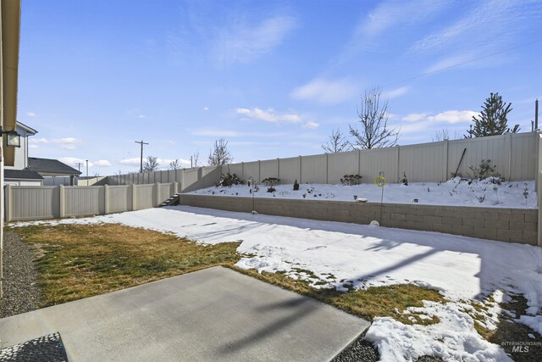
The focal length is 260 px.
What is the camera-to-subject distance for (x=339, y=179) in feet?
41.5

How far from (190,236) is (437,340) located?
672 cm

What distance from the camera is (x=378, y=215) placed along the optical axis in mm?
8438

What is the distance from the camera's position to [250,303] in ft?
10.4

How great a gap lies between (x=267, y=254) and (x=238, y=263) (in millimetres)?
810

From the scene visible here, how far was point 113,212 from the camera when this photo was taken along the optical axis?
1402cm

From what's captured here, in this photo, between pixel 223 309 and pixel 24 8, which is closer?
pixel 223 309

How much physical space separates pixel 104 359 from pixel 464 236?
315 inches

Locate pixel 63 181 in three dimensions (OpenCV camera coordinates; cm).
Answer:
(-2447, 10, 3036)

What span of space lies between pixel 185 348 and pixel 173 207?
14619mm

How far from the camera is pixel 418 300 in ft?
10.8

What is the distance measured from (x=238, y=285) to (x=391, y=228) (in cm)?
603

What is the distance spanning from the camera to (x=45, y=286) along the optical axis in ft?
12.6

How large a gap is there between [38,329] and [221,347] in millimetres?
1931

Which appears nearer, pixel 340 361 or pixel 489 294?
pixel 340 361

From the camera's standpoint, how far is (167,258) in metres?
5.30

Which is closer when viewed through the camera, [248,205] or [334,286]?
[334,286]

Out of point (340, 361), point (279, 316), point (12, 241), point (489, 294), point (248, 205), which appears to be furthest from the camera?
point (248, 205)

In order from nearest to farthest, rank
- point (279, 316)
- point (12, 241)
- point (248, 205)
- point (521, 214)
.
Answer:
1. point (279, 316)
2. point (521, 214)
3. point (12, 241)
4. point (248, 205)

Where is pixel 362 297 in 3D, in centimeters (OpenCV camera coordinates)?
(118, 151, 335)

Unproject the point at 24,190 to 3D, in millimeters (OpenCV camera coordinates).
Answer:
(-10940, 414, 11469)

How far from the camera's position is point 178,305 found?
313 cm

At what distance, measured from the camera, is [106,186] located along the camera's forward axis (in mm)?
13727
